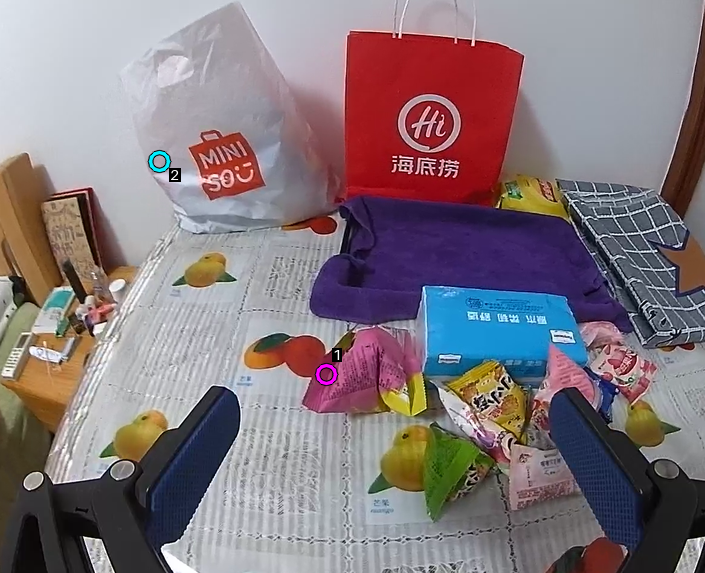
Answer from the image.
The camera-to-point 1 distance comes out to 12 in.
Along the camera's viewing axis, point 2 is 18 in out.
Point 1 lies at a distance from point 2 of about 15 in.
